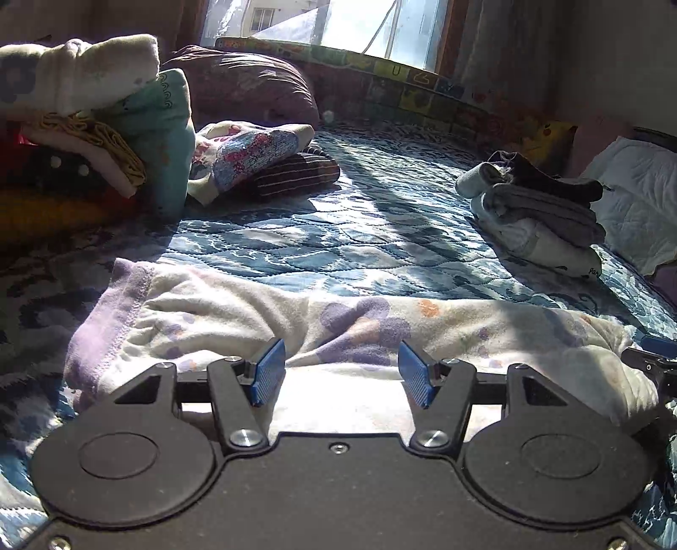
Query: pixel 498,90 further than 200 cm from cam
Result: no
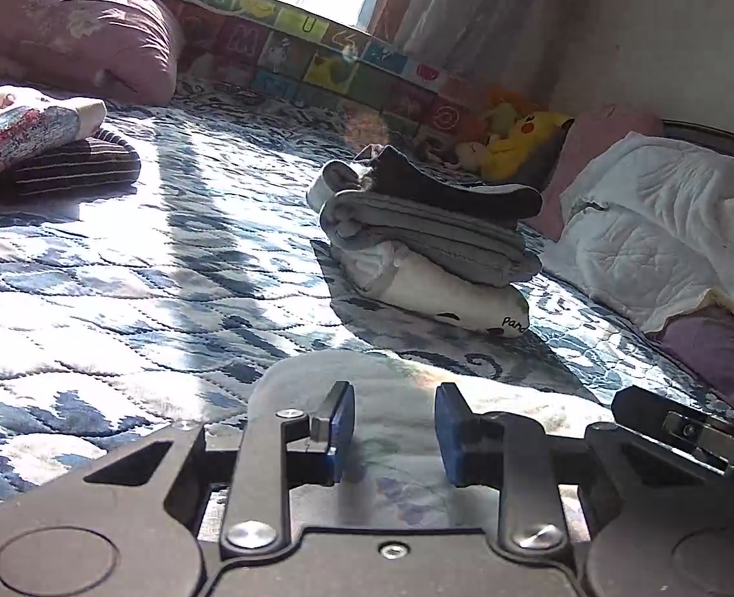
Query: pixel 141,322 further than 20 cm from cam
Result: yes
